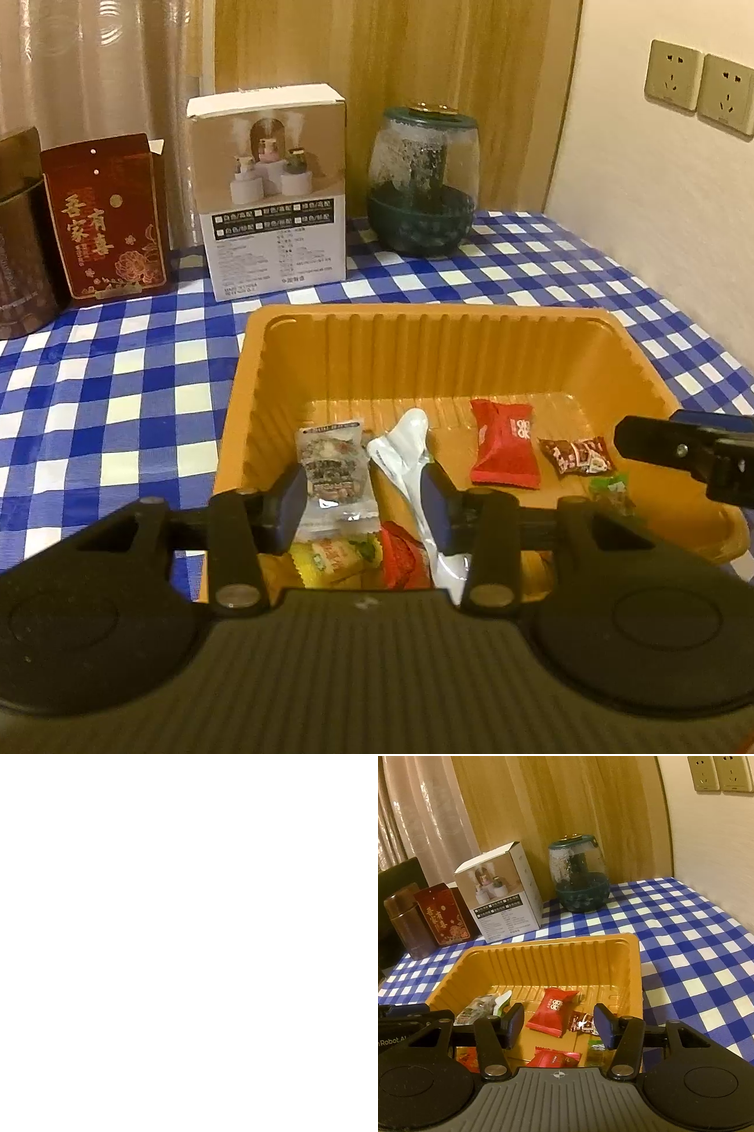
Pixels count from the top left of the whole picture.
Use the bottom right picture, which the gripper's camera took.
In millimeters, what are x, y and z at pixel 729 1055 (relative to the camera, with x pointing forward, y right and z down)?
(51, 58, 38)

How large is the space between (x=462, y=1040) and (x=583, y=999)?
214mm

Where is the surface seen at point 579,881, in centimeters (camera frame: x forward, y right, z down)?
(43.3, 2.7, -12.8)

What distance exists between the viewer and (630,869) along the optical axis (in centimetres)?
55.2

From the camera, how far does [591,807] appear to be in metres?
0.46

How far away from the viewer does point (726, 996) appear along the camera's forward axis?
8.56 inches

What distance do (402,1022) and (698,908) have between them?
509mm

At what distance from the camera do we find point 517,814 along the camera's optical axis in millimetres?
451

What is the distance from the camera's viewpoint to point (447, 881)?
4.378 ft

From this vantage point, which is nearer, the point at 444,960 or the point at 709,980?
the point at 709,980

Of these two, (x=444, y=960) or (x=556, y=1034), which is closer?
(x=556, y=1034)

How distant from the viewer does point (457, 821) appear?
3.729 feet

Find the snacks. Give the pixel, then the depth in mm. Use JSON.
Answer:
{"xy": [552, 1012], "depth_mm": 246}

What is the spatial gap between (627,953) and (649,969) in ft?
0.23

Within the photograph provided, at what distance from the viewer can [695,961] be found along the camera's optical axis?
281 millimetres

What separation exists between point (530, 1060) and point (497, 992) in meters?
0.14

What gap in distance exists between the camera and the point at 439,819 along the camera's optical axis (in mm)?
1078
